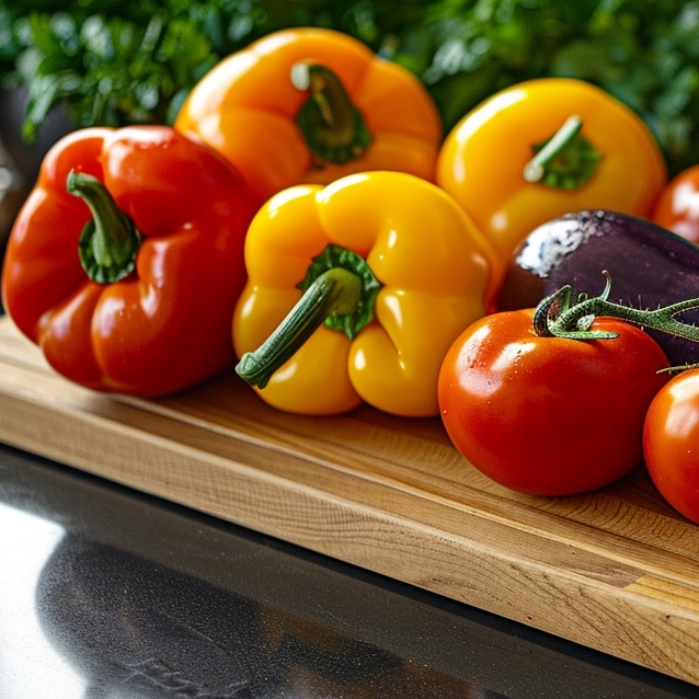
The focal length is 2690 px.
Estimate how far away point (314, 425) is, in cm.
91.7
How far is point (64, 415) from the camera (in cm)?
93.3
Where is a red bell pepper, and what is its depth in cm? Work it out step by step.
Location: (129, 260)
Edge pixels: (117, 391), (144, 127)
Size in pixels = sqrt((144 - 117)^2 + (391 - 127)^2) = 265 px
Physical size: about 9.0 cm
Depth = focal length * physical size / size in pixels = 2690 * 9.0 / 265 = 91.4 cm
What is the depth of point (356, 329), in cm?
89.7
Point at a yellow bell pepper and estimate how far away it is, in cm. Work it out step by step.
Location: (357, 295)
Edge pixels: (245, 380), (467, 215)
Size in pixels = sqrt((467 - 245)^2 + (380 - 215)^2) = 277 px
Physical size: about 9.2 cm
Depth = focal length * physical size / size in pixels = 2690 * 9.2 / 277 = 89.3 cm
